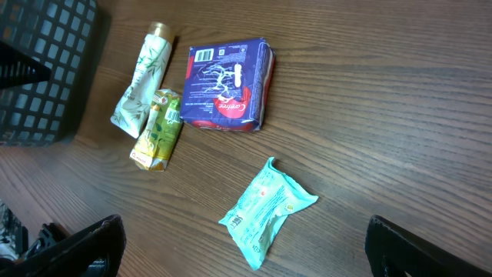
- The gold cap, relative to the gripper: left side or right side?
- Looks like left.
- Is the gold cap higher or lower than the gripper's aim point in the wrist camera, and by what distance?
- Target offset 6.1 centimeters up.
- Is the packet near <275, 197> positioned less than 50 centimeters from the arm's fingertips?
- yes
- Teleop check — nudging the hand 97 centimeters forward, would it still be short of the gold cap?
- no
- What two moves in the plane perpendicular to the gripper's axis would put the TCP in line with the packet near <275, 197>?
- You'd move 3.9 centimeters right and 12.6 centimeters down.
